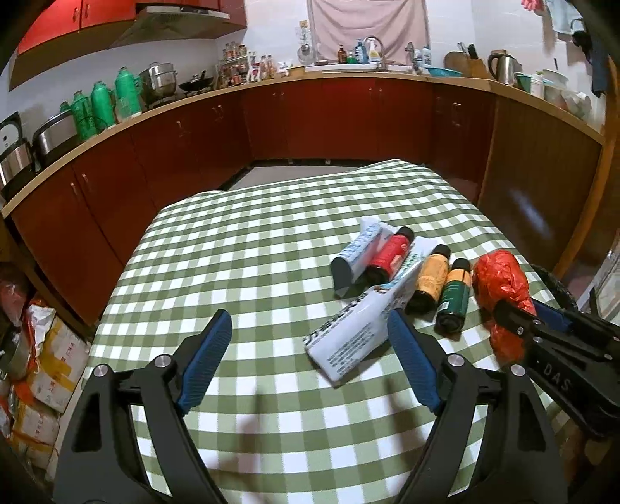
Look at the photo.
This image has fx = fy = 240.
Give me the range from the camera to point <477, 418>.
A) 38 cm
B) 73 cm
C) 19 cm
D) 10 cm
D
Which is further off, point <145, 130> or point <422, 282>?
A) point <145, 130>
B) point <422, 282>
A
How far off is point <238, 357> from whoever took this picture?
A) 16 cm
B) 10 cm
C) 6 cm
A
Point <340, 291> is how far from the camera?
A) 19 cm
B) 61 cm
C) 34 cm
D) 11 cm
A
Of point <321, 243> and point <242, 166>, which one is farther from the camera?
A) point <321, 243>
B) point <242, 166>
B
